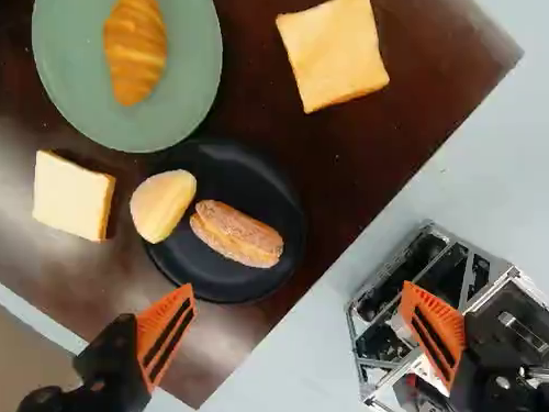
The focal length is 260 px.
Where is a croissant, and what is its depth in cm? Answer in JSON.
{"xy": [134, 46], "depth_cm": 32.6}
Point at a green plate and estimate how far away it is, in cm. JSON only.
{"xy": [62, 23], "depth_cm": 33.3}
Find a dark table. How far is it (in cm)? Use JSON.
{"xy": [310, 174], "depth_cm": 38.3}
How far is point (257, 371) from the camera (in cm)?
144.1
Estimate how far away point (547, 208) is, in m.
1.104
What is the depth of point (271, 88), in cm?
35.2
